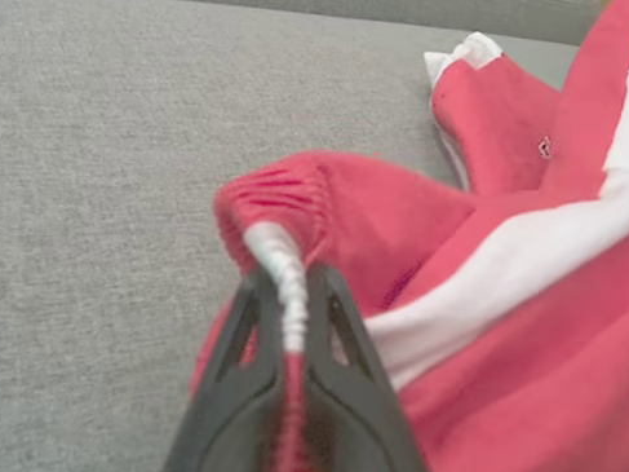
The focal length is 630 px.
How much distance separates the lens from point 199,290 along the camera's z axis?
174mm

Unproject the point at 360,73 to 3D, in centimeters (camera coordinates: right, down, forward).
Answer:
(2.1, -7.5, 29.1)

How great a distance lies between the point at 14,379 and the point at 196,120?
0.382ft

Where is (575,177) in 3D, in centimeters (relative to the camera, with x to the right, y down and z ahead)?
(7.3, -1.6, 17.8)

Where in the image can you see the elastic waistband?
(271, 238)

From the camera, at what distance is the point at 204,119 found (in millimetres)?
229

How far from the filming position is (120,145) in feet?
0.671

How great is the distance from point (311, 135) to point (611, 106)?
10.3cm

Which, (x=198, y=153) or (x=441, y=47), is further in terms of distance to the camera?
(x=441, y=47)

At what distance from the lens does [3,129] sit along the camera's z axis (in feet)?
0.633

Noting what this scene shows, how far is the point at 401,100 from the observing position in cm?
28.4

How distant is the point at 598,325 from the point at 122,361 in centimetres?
11.0

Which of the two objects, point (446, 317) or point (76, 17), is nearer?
point (446, 317)

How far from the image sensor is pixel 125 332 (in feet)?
0.520

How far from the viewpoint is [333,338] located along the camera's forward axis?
0.095 metres

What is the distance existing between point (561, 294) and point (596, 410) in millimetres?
25

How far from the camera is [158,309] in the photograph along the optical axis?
166 mm
